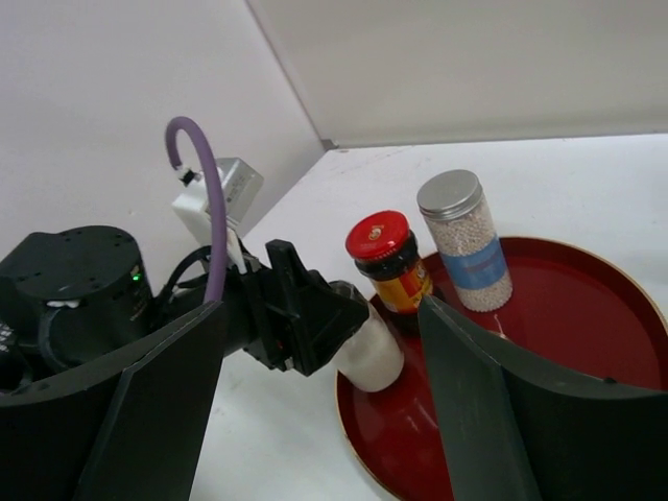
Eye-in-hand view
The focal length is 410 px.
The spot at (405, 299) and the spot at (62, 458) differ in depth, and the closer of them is the spot at (62, 458).
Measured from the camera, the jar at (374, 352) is 39 cm away.
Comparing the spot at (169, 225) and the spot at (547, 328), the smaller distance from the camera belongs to the spot at (547, 328).
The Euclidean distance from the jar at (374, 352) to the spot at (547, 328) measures 17 cm.
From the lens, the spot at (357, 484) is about 38 cm away.
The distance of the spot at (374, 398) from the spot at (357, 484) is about 8 cm.
